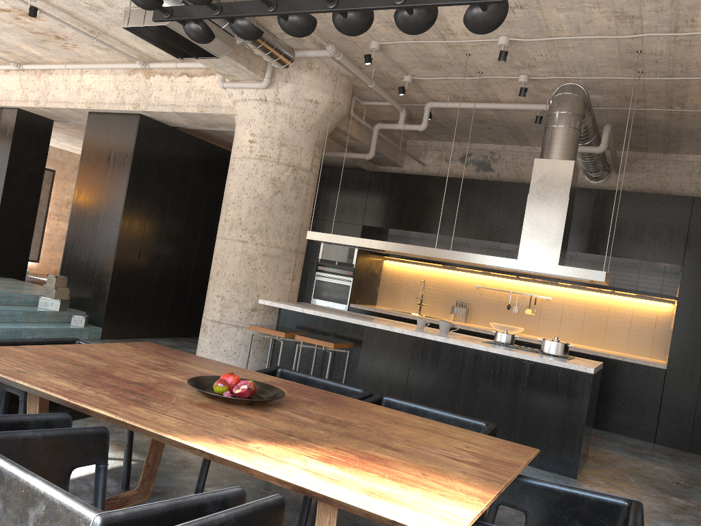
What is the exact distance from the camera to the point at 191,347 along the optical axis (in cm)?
857

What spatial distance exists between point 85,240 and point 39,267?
31.6 feet

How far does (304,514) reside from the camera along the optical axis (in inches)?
119

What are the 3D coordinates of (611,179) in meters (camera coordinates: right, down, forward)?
(3.76, -1.21, 8.75)

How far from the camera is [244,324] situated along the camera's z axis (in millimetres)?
6835

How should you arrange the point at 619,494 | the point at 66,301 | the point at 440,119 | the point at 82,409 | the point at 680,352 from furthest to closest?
the point at 440,119
the point at 66,301
the point at 680,352
the point at 619,494
the point at 82,409

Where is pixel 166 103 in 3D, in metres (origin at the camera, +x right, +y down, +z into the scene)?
(-2.32, -2.01, 7.64)

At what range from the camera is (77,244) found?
27.3 ft

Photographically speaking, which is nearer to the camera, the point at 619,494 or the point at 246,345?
the point at 619,494

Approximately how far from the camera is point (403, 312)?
974cm

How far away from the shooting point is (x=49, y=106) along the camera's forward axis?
8655 millimetres

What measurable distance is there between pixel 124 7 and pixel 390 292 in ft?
20.7

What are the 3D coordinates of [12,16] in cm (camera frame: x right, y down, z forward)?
(-387, -282, 695)

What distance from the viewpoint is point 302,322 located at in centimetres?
684

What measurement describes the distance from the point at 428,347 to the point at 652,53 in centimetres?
335

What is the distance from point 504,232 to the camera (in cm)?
834

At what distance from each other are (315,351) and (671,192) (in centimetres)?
553

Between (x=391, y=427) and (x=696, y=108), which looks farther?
(x=696, y=108)

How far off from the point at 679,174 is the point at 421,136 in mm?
3796

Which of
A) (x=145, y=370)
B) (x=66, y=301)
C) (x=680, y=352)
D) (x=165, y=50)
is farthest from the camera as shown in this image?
(x=66, y=301)

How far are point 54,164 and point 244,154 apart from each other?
38.8 ft

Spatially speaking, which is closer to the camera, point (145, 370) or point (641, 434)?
point (145, 370)

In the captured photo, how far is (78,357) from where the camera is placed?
2.98 meters
